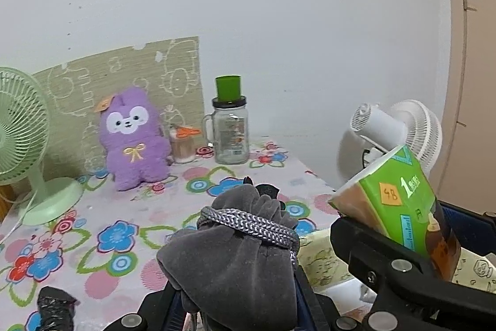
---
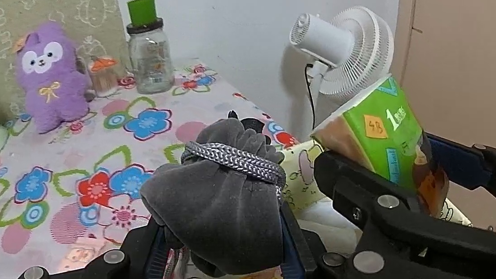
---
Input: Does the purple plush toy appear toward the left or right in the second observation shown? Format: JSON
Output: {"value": "left"}
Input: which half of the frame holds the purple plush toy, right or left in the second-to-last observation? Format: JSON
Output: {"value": "left"}
